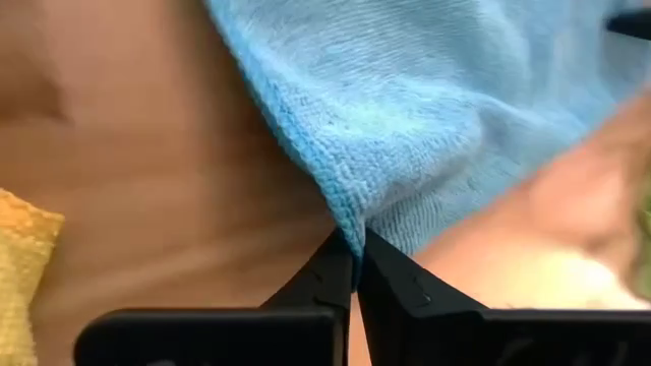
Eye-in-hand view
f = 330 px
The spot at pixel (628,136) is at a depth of 27 cm.
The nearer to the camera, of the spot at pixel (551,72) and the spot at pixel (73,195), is the spot at pixel (73,195).
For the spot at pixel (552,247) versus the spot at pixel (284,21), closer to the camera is the spot at pixel (284,21).
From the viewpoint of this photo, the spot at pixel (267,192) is 11 cm away.
